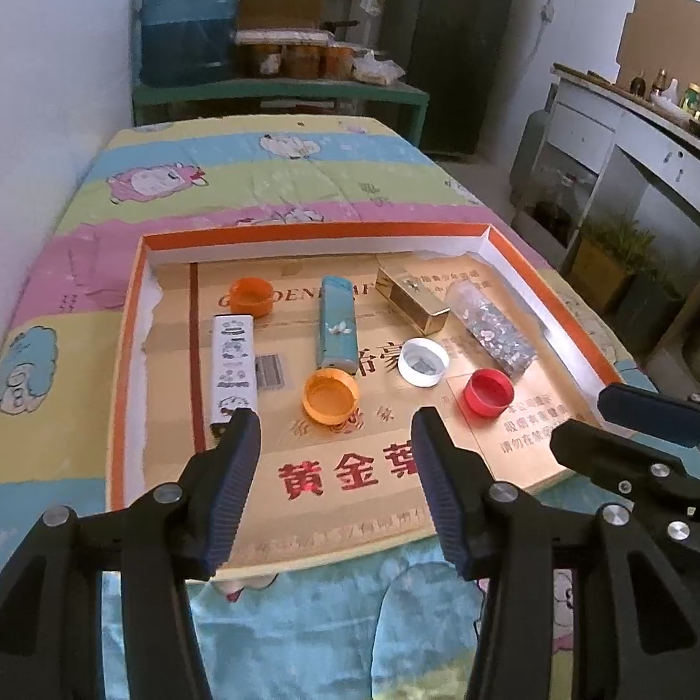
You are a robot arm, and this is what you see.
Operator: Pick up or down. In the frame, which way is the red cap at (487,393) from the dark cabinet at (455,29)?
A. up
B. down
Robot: B
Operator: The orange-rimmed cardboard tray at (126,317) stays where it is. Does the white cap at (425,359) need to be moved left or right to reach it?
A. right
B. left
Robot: B
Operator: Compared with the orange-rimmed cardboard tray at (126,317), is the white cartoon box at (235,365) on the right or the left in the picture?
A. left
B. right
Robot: B
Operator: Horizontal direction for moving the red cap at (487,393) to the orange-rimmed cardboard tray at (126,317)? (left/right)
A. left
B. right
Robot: A
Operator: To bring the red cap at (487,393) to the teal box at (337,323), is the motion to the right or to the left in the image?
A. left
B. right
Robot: A
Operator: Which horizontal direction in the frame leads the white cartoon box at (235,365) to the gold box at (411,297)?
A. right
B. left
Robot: A
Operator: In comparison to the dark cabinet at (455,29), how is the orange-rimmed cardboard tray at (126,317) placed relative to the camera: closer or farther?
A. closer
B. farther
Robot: A
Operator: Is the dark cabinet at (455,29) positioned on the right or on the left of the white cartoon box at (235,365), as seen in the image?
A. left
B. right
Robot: B
